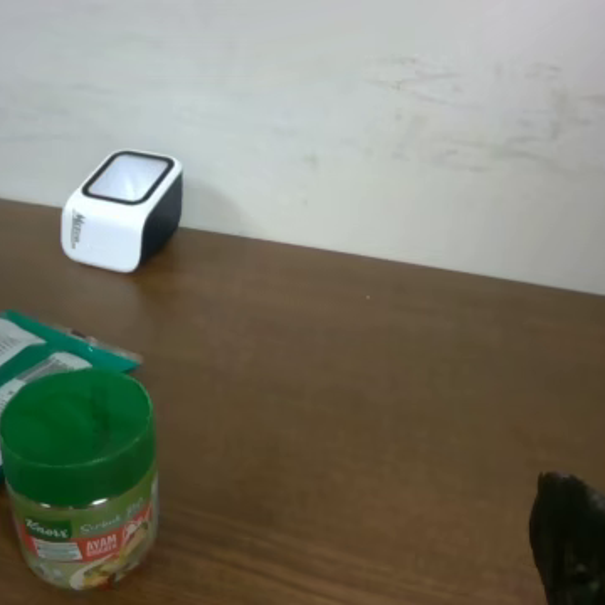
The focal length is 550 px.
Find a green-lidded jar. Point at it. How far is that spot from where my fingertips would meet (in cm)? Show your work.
Where the fingertips would meet: at (247, 500), depth ≈ 9.5 cm
Green-lidded jar: at (76, 419), depth ≈ 23.5 cm
Forward = object depth − fingertip depth = 23.5 − 9.5 = 14.0 cm
Right of the fingertips ≈ -7.4 cm
Down from the fingertips ≈ 1.6 cm
Distance = √(forward² + right² + down²) = √(14.0² + (-7.4)² + 1.6²) = 15.9 cm
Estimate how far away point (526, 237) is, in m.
0.567
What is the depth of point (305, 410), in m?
0.380
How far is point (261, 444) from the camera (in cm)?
34.9
